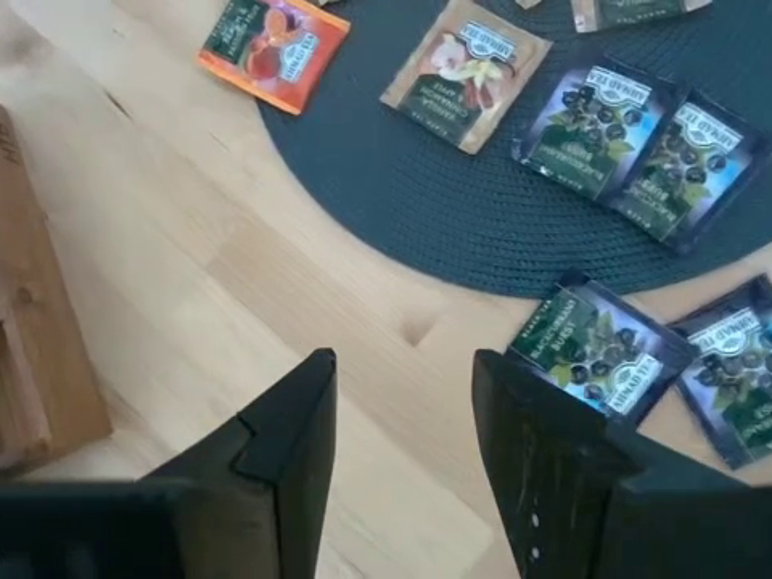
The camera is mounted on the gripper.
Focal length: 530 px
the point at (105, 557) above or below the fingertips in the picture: below
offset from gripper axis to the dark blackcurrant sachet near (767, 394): right 19 cm, down 8 cm
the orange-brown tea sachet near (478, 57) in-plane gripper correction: right 5 cm, up 8 cm
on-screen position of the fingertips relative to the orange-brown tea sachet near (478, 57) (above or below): below
